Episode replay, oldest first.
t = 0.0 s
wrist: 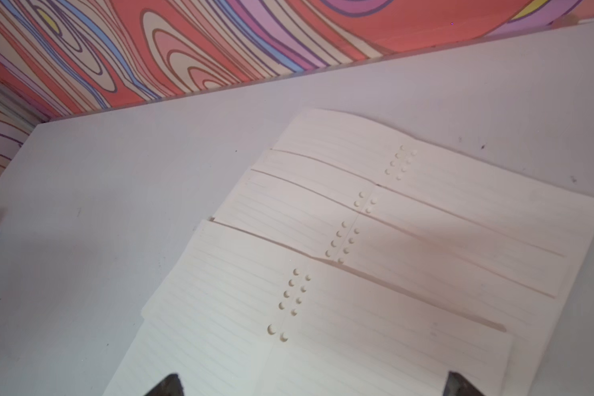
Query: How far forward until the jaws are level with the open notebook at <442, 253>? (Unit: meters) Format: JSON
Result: {"result_m": 0.128}
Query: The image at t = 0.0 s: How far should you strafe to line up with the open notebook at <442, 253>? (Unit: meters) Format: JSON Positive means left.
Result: {"left_m": -0.101}
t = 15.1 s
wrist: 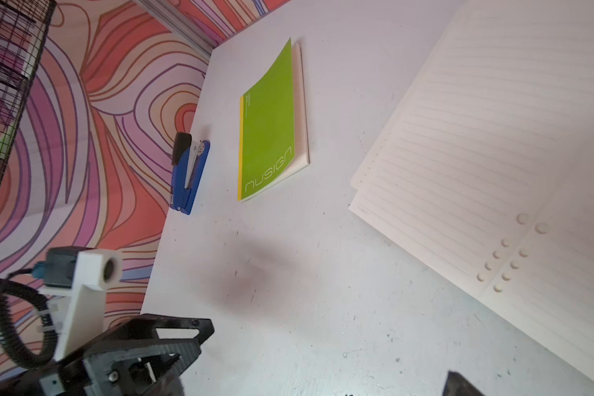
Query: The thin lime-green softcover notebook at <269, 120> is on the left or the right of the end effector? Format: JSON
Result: {"result": "left"}
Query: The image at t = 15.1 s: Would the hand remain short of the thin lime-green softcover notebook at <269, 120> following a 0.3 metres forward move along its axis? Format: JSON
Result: {"result": true}
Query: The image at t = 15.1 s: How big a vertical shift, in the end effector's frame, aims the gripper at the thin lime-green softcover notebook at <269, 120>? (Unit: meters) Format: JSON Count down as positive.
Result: {"down_m": -0.050}
